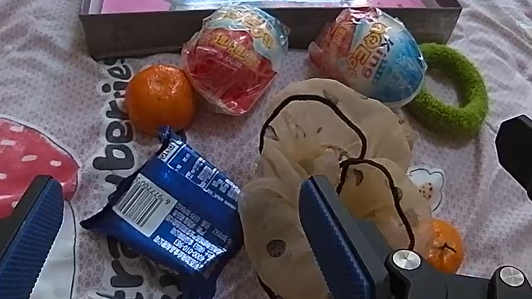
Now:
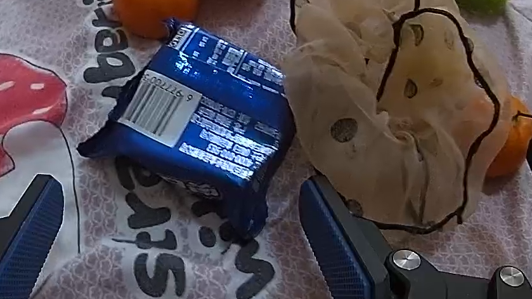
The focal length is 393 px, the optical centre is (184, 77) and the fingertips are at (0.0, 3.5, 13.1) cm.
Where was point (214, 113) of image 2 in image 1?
[184, 216]
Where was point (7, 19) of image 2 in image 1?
[36, 94]
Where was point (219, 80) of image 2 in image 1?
[192, 191]
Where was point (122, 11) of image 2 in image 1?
[130, 111]
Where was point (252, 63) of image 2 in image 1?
[220, 181]
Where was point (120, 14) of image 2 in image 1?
[128, 112]
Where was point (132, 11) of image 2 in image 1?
[137, 114]
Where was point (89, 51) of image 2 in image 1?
[100, 139]
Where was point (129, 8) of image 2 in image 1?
[136, 111]
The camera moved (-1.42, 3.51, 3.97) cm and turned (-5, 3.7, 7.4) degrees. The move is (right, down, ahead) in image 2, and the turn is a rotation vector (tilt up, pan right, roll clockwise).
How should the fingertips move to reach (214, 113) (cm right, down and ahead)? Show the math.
Match in image 1: (184, 216)
Lens distortion: too large to triangulate
Depth by eye: about 13.2 cm
Right of the camera = (x - centre x) * depth / focal length = (214 - 184) * 13.2 / 393 = 1.0 cm
Down from the camera = (y - centre y) * depth / focal length = (113 - 77) * 13.2 / 393 = 1.2 cm
Offset = (right, down, depth) - fingertips = (1.0, 1.2, 13.2) - (0.0, 3.5, 13.1) = (1.0, -2.3, 0.1) cm
Would the fingertips close on that exact spot? no
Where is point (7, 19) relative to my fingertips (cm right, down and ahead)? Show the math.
Match in image 1: (36, 94)
Lens distortion: too large to triangulate
Depth by eye: about 19.8 cm
Right of the camera: about -9.7 cm
Down from the camera: about -3.2 cm
Offset = (right, down, depth) - fingertips = (-9.7, -3.2, 19.8) - (0.0, 3.5, 13.1) = (-9.7, -6.7, 6.7) cm
Would the fingertips close on that exact spot? no
